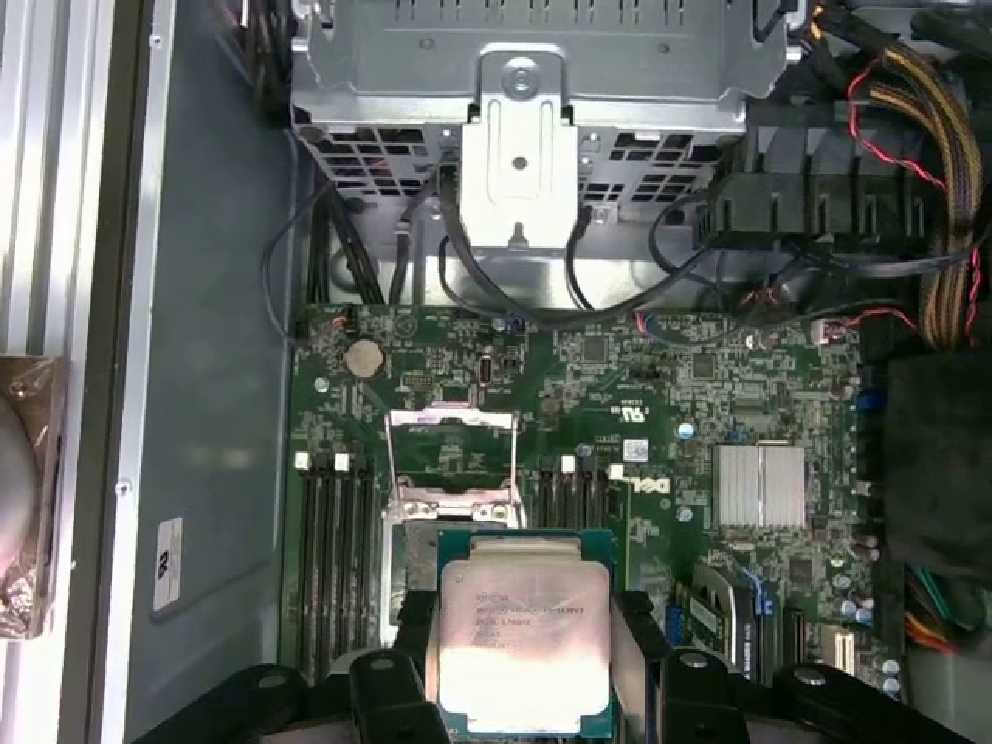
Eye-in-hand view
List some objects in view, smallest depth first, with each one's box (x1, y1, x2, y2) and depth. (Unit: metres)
1. black cable: [784, 243, 970, 281]; 0.244 m
2. yellow black cable bundle: [814, 3, 983, 350]; 0.249 m
3. green motherboard: [281, 307, 897, 687]; 0.315 m
4. black memory slot: [538, 468, 555, 529]; 0.319 m
5. black memory slot: [555, 473, 577, 529]; 0.319 m
6. black memory slot: [298, 473, 319, 673]; 0.320 m
7. black memory slot: [307, 471, 330, 682]; 0.320 m
8. black memory slot: [332, 473, 353, 657]; 0.321 m
9. black memory slot: [355, 467, 375, 646]; 0.323 m
10. black cable: [645, 299, 908, 350]; 0.325 m
11. black cable: [564, 206, 594, 310]; 0.336 m
12. black cable: [327, 183, 384, 304]; 0.346 m
13. black cable: [388, 175, 437, 305]; 0.348 m

